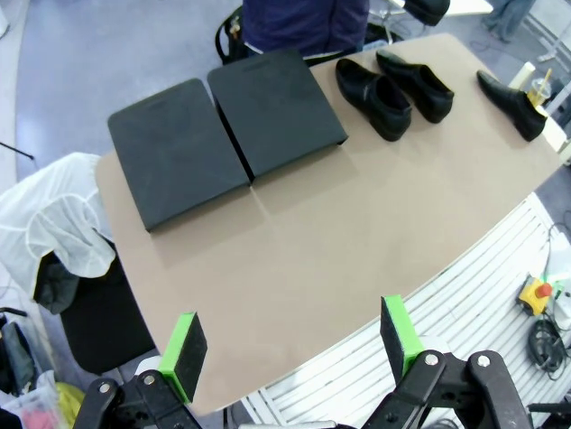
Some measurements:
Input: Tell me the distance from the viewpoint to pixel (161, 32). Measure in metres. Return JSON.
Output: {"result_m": 2.22}
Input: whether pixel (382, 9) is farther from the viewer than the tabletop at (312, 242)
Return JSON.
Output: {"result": true}
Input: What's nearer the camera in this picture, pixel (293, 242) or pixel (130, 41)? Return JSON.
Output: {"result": "pixel (293, 242)"}
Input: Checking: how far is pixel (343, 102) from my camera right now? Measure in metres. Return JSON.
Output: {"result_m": 0.77}
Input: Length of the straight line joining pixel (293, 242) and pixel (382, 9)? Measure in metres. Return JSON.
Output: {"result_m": 2.58}
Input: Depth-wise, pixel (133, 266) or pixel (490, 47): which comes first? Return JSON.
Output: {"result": "pixel (133, 266)"}
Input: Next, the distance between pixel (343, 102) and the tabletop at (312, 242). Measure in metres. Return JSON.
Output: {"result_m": 0.37}
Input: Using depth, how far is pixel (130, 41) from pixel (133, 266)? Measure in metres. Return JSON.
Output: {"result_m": 2.39}
